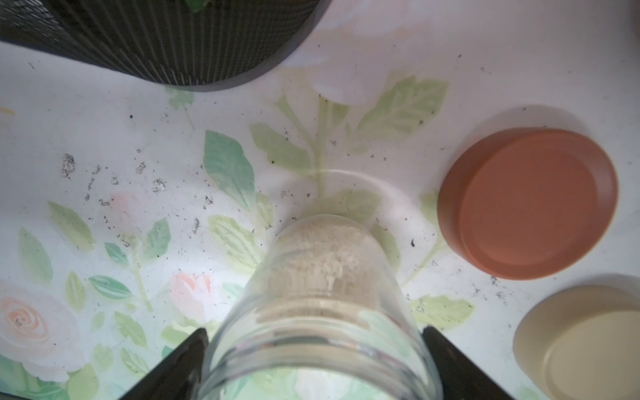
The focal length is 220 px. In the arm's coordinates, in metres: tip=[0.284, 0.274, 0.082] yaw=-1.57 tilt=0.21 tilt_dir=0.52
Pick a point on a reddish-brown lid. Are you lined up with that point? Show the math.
Reddish-brown lid: pixel (529, 203)
Going straight down, the gripper lands at: (326, 255)
Offset right in the image ≈ 0.117 m
Offset up in the image ≈ 0.043 m
Image right, in the arm's axes = (cos(yaw), sin(yaw)) = (cos(-1.57), sin(-1.57)) = (0.001, -1.000)
Image up, in the arm's axes = (-sin(yaw), cos(yaw)) = (1.000, 0.001)
Move = offset right · image right + offset up · image up = 0.117 · (0.001, -1.000) + 0.043 · (1.000, 0.001) = (0.043, -0.117) m
New position = tip + move = (0.284, 0.274) + (0.043, -0.117) = (0.327, 0.157) m
Length of the move = √(0.043² + (-0.117)²) = 0.125 m
Lined up (within 0.02 m)? 0.125 ≥ 0.02, so no
